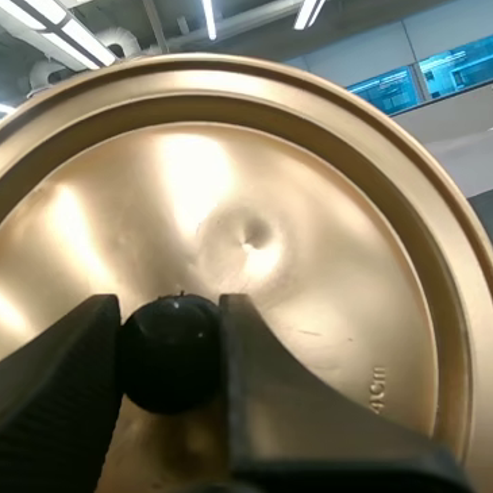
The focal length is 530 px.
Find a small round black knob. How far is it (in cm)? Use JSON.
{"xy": [168, 361], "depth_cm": 11.7}
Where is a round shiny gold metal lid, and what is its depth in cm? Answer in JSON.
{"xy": [204, 174], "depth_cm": 15.8}
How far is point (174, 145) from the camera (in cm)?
16.1
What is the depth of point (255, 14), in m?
5.407
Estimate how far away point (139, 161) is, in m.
0.161
